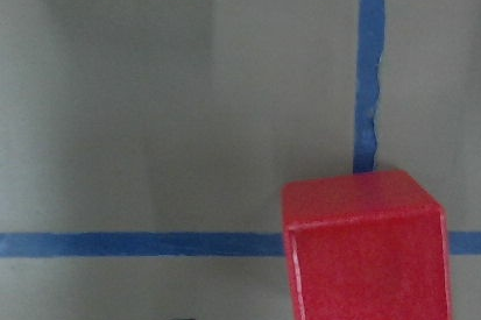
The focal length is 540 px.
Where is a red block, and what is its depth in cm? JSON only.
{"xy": [363, 234], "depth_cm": 16.1}
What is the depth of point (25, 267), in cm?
20.7
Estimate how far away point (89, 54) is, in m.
0.193
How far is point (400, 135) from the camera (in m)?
0.206
